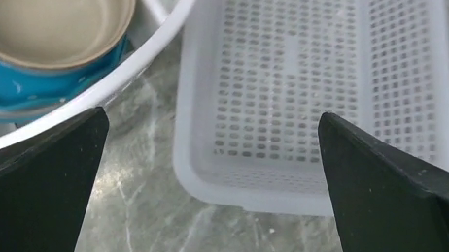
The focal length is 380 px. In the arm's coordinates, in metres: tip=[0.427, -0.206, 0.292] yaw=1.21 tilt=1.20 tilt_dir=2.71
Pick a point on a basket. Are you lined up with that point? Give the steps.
Basket: pixel (317, 18)
Going straight down, the gripper lands at: (180, 160)
Error right in the image ≈ 0.171 m
Error up in the image ≈ 0.191 m
Image right, in the arm's axes = (cos(yaw), sin(yaw)) = (cos(1.21), sin(1.21)) = (0.353, 0.936)
Image up, in the arm's axes = (-sin(yaw), cos(yaw)) = (-0.936, 0.353)
Move = error right × image right + error up × image up = 0.171 × (0.353, 0.936) + 0.191 × (-0.936, 0.353) = (-0.118, 0.227) m
Goal = tip + move = (0.427, -0.206) + (-0.118, 0.227) = (0.309, 0.021) m
Distance to move = √((-0.118)² + 0.227²) = 0.256 m
Lined up (within 0.02 m)? 0.256 ≥ 0.02, so no
